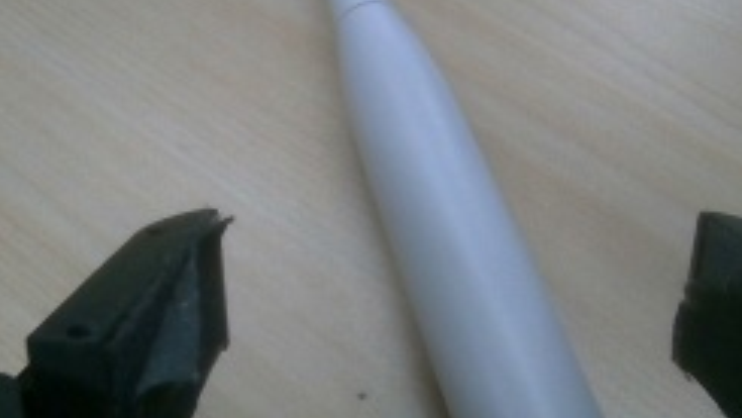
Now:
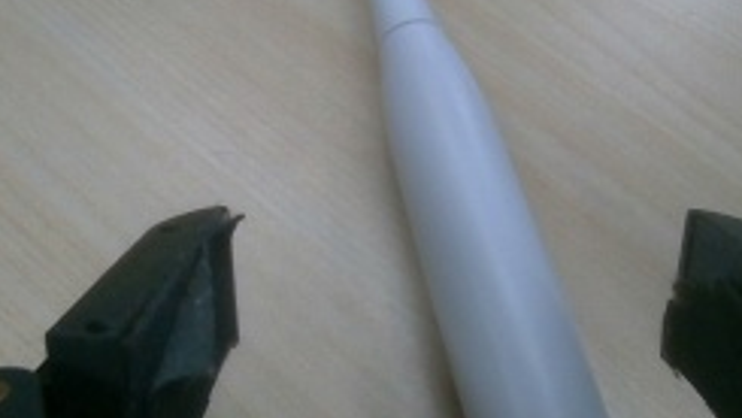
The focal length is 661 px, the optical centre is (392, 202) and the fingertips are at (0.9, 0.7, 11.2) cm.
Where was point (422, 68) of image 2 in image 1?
[377, 48]
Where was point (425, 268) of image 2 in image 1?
[391, 238]
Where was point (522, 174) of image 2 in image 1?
[486, 147]
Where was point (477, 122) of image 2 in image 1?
[433, 93]
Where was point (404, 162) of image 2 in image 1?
[365, 141]
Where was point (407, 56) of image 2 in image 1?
[362, 37]
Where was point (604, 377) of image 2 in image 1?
[589, 354]
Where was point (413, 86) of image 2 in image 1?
[369, 64]
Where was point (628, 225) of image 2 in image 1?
[598, 188]
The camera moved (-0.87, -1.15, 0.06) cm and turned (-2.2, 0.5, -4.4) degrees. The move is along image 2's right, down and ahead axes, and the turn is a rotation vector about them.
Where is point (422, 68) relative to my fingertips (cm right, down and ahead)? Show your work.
Same point in image 1: (377, 48)
Lens distortion: small
Corrected for the turn = (377, 48) rotated by (2.2, -0.5, 4.4) degrees = (384, 20)
Parallax in y = 20 - 68 = -48 px
Pixels from centre = 20 - 202 = -182 px
Depth = (focal length * move down - pixels from centre * move ahead) / parallax = (661 * (-1.15) - (-182) * 0.06) / (-48) = (-760.15 - (-10.92)) / (-48) = -749.23 / (-48) = 15.6 cm
Right of the camera = (x - centre x) * depth / focal length = (422 - 392) * 15.6 / 661 = 0.7 cm
Down from the camera = (y - centre y) * depth / focal length = (68 - 202) * 15.6 / 661 = -3.2 cm
Offset = (right, down, depth) - fingertips = (0.7, -3.2, 15.6) - (0.9, 0.7, 11.2) = (-0.2, -3.9, 4.4) cm
Between the fingers? no
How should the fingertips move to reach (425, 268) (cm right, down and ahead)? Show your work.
Same point in image 1: (391, 238)
Lens distortion: small
Corrected for the turn = (391, 238) rotated by (2.2, -0.5, 4.4) degrees = (383, 212)
Parallax in y = 212 - 268 = -56 px
Pixels from centre = 212 - 202 = 10 px
Depth = (focal length * move down - pixels from centre * move ahead) / parallax = (661 * (-1.15) - 10 * 0.06) / (-56) = (-760.15 - 0.6) / (-56) = -760.75 / (-56) = 13.6 cm
Right of the camera = (x - centre x) * depth / focal length = (425 - 392) * 13.6 / 661 = 0.7 cm
Down from the camera = (y - centre y) * depth / focal length = (268 - 202) * 13.6 / 661 = 1.4 cm
Offset = (right, down, depth) - fingertips = (0.7, 1.4, 13.6) - (0.9, 0.7, 11.2) = (-0.2, 0.7, 2.4) cm
Between the fingers? no
